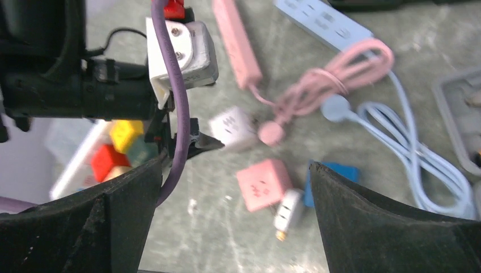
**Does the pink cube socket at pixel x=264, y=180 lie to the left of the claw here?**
no

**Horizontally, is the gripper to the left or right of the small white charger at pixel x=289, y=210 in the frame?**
left

